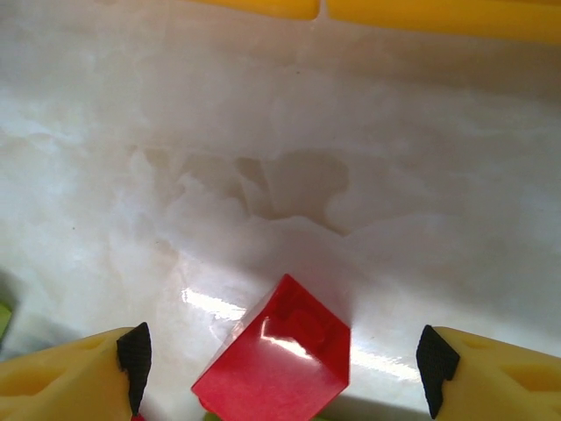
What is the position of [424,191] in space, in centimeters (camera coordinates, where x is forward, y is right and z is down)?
(11.2, 4.7, -0.7)

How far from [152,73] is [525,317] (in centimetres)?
15.4

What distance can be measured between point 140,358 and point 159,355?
60mm

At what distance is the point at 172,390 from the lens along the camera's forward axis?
146mm

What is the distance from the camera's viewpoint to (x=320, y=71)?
0.113 metres

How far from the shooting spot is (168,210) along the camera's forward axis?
133 mm

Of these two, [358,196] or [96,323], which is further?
[96,323]

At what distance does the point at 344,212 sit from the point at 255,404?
0.228 feet

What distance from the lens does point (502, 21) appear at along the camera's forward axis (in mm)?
92

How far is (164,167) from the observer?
13.0 cm

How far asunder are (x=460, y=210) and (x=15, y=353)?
0.660 ft

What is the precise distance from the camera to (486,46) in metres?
0.102

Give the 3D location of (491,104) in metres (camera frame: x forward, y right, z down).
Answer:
(0.104, 0.064, -0.033)

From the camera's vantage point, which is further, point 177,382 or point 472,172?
point 177,382

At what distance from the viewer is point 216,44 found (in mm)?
119

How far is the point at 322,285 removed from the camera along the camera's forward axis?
12.5 cm

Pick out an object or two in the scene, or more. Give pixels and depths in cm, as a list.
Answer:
- red brick (276, 360): 10.7 cm
